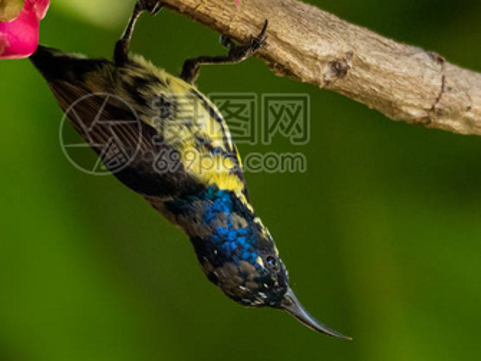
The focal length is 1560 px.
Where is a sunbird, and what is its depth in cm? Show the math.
Position in the image: (177, 160)
Endpoints: (50, 48), (335, 335)
Size in pixels = sqrt((335 - 50)^2 + (335 - 48)^2) = 404 px
Real size ≈ 9.4 cm
Distance = focal length * real size / size in pixels = 1560 * 9.4 / 404 = 36.3 cm
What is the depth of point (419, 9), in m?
0.391
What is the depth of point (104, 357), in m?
0.403
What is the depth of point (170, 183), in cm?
36.2
